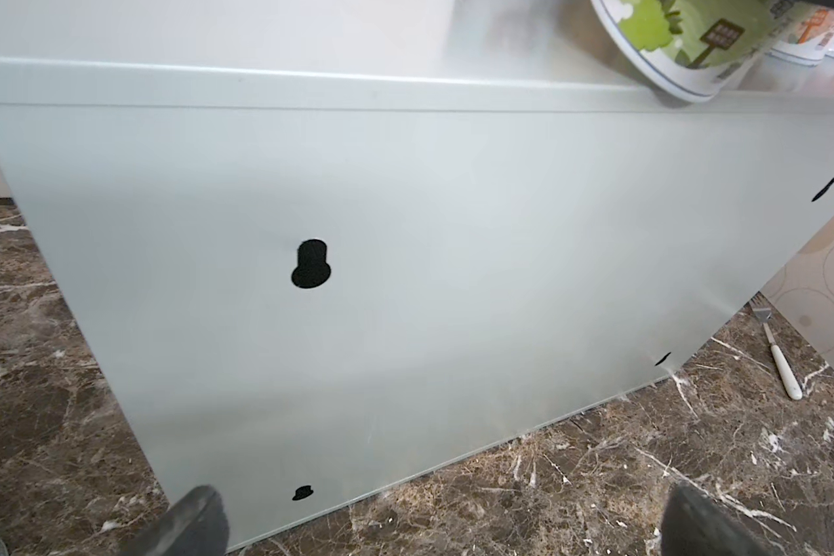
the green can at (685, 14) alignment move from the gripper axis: right 86 mm and up 91 mm
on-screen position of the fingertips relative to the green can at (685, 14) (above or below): below
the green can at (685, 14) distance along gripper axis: 109 mm
